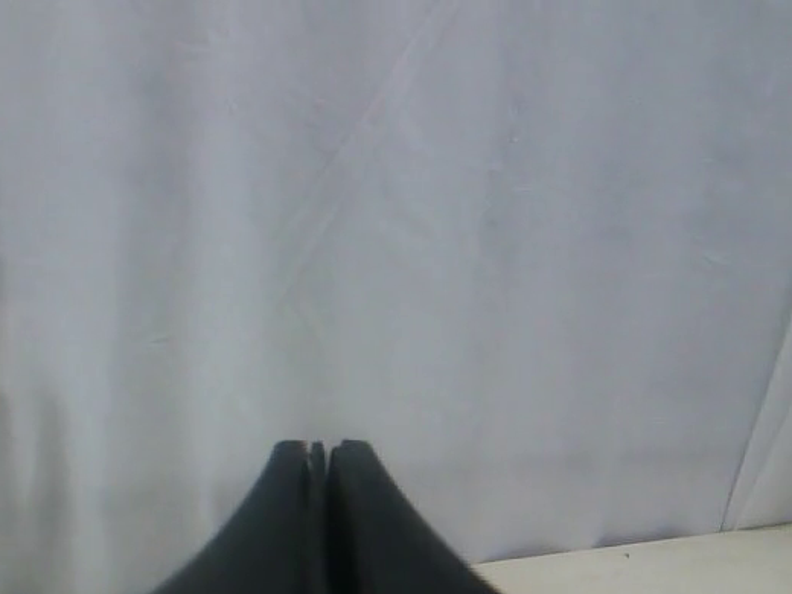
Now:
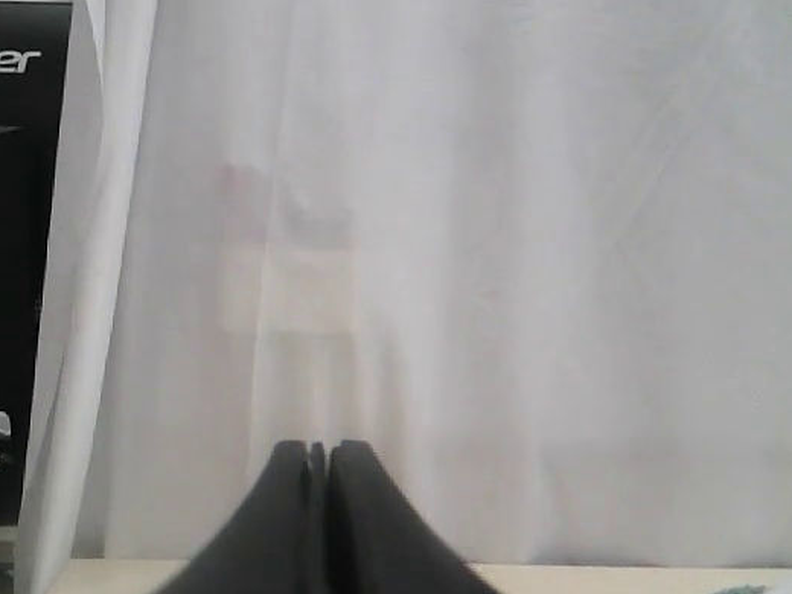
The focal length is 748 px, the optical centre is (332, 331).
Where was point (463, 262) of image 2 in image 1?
[134, 312]
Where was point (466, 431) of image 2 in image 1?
[138, 480]
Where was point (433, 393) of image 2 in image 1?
[101, 447]
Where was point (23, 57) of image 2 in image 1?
out of view
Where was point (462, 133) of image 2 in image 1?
[131, 177]
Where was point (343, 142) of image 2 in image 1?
out of view
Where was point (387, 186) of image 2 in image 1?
[45, 230]
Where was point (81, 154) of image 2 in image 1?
out of view
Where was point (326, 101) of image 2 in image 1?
out of view
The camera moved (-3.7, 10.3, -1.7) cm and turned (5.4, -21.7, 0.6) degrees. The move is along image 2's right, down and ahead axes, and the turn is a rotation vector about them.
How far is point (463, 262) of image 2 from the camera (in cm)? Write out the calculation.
Match in image 1: (134, 312)
Lens distortion: small
With the camera's turn undone = (134, 312) rotated by (-5.4, 21.7, -0.6) degrees = (422, 384)
Parallax in y = 384 - 262 = 122 px
Pixels from centre = 384 - 331 = 53 px
Depth = (focal length × move down - pixels from centre × move ahead) / parallax = (748 × 10.3 - 53 × (-1.7)) / 122 = (7704.4 - (-90.1)) / 122 = 7794.5 / 122 = 63.9 cm
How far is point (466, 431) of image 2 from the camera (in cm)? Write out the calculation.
Match in image 1: (138, 480)
Lens distortion: small
With the camera's turn undone = (138, 480) rotated by (-5.4, 21.7, -0.6) degrees = (427, 552)
Parallax in y = 552 - 431 = 121 px
Pixels from centre = 552 - 331 = 221 px
Depth = (focal length × move down - pixels from centre × move ahead) / parallax = (748 × 10.3 - 221 × (-1.7)) / 121 = (7704.4 - (-375.7)) / 121 = 8080.1 / 121 = 66.8 cm
